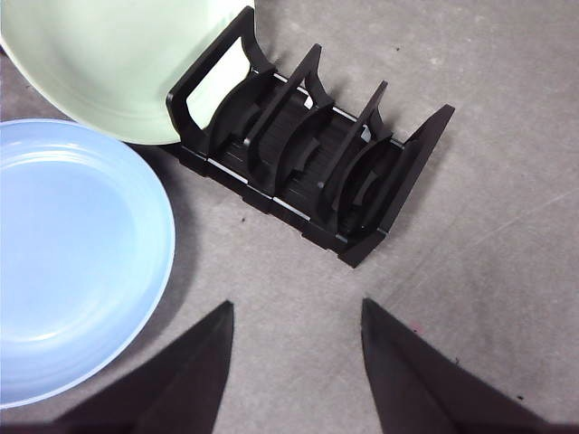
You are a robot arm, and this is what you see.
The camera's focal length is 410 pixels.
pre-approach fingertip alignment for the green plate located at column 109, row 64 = left: 133 mm, up: 67 mm
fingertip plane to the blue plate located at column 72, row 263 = 157 mm
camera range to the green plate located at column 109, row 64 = 290 mm
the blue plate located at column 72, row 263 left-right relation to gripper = left
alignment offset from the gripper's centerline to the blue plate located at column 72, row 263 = left: 161 mm, down: 66 mm
